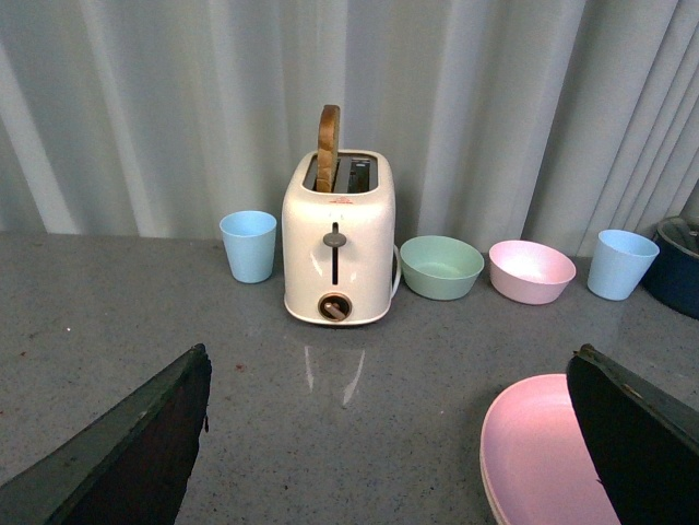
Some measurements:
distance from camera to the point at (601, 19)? Approx. 0.553 meters
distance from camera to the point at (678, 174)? Approx. 0.640 meters
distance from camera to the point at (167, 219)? Approx. 0.728 meters
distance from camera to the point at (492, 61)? Approx. 0.596 meters
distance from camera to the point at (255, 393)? Approx. 0.456 meters
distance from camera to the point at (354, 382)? Approx. 0.475 meters
